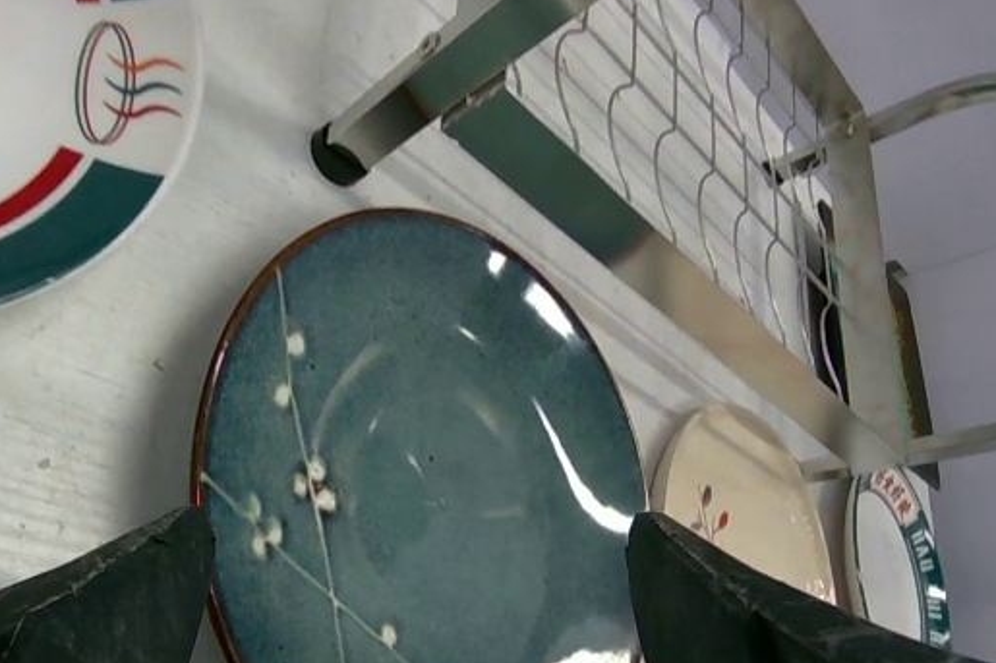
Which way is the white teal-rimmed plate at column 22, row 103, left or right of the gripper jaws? Left
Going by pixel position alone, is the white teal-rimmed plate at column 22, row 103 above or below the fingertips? Above
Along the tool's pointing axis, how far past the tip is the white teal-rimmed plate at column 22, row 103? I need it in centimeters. About 11.6 centimeters
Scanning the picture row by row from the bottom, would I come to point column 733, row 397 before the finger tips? No
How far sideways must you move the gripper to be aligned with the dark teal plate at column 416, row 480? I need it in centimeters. Left 0.5 centimeters
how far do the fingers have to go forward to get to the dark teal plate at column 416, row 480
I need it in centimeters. About 8.0 centimeters
